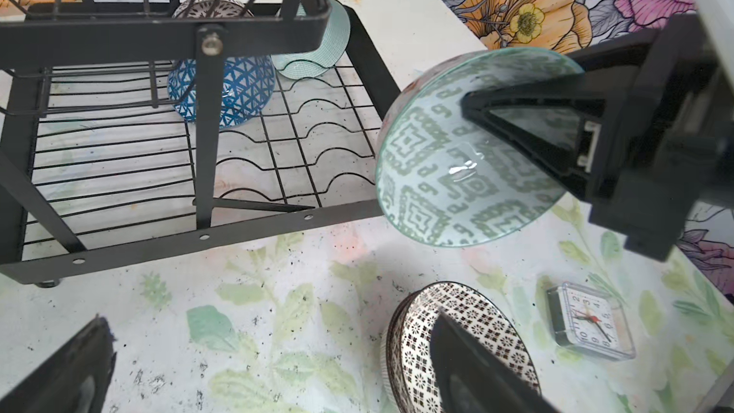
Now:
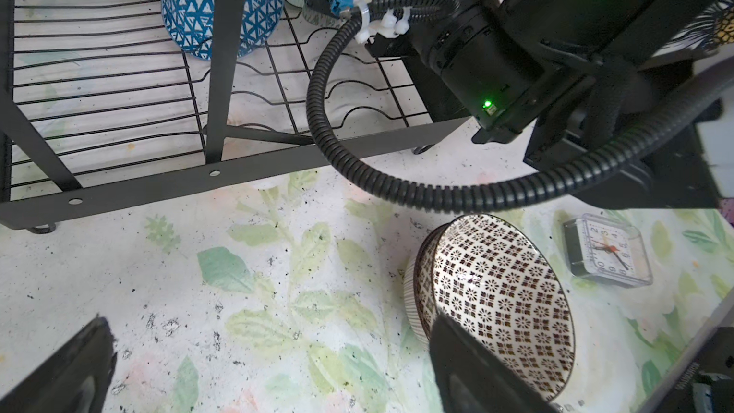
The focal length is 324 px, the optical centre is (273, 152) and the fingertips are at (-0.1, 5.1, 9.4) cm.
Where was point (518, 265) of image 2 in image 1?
[491, 334]
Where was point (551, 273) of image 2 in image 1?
[521, 344]
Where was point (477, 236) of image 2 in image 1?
[451, 303]
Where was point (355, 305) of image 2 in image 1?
[335, 369]
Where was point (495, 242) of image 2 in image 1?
[468, 310]
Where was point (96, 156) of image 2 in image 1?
[101, 216]
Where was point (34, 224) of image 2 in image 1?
[41, 280]
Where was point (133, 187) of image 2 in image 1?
[130, 249]
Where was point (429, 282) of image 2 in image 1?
[398, 349]
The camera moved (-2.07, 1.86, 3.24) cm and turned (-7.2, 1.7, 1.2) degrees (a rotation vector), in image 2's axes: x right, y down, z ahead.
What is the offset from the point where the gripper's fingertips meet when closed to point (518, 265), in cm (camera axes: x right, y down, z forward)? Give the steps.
Match in image 1: (491, 334)
Lens distortion: small
Without the rotation = (491, 334) rotated by (7.2, -1.7, -1.2) degrees = (468, 277)
Disparity in x = 468 - 518 = -50 px
Pixels from centre = 468 - 273 = 195 px
Depth = (focal length × move right - pixels from centre × move ahead) / disparity = (324 × (-2.07) - 195 × 3.24) / (-50) = (-670.68 - 631.8) / (-50) = -1302.48 / (-50) = 26.0 cm
Right of the camera ≈ 19.8 cm
Down from the camera ≈ 8.5 cm
From the fingertips = (right, down, depth) - fingertips = (19.8, 8.5, 26.0) - (-0.1, 5.1, 9.4) = (19.9, 3.4, 16.6) cm
Between the fingers? no
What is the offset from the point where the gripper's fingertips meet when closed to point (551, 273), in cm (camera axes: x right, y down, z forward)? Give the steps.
Match in image 1: (521, 344)
Lens distortion: small
Without the rotation = (521, 344) rotated by (7.2, -1.7, -1.2) degrees = (495, 285)
Disparity in x = 495 - 551 = -56 px
Pixels from centre = 495 - 273 = 222 px
Depth = (focal length × move right - pixels from centre × move ahead) / disparity = (324 × (-2.07) - 222 × 3.24) / (-56) = (-670.68 - 719.28) / (-56) = -1389.96 / (-56) = 24.8 cm
Right of the camera ≈ 21.4 cm
Down from the camera ≈ 8.7 cm
From the fingertips = (right, down, depth) - fingertips = (21.4, 8.7, 24.8) - (-0.1, 5.1, 9.4) = (21.5, 3.6, 15.4) cm
Between the fingers? no
